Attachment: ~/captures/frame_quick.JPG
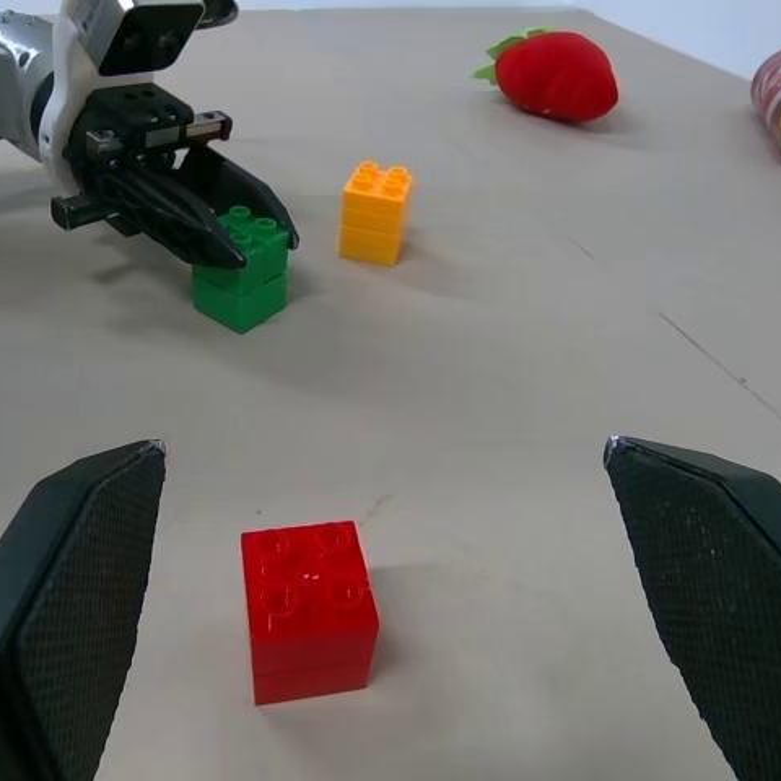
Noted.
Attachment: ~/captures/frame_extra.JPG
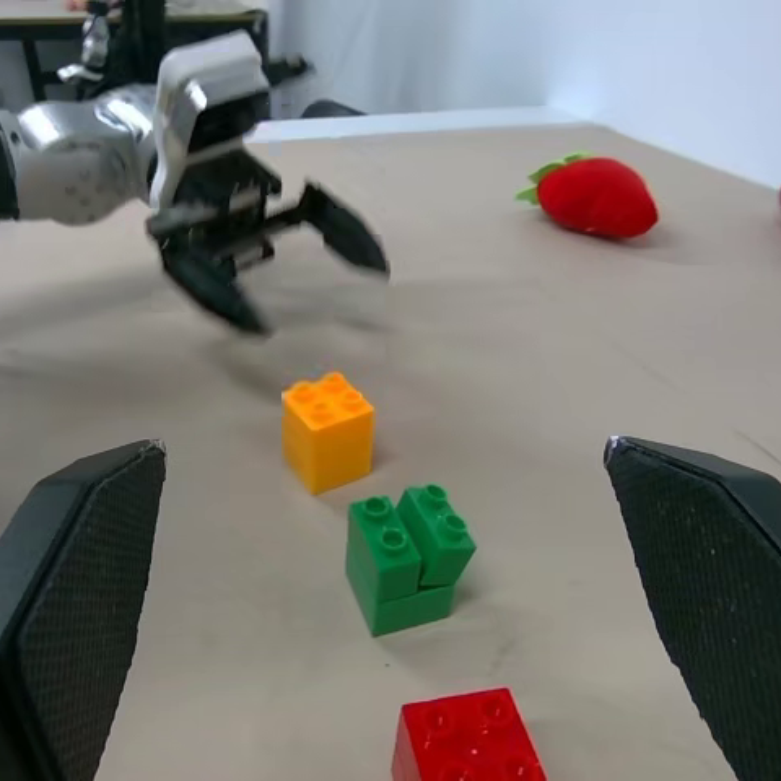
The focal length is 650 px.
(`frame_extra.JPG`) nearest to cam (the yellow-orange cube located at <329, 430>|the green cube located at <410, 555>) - The green cube
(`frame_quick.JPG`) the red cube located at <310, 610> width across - 3 centimetres
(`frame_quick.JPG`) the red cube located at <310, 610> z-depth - 15 centimetres
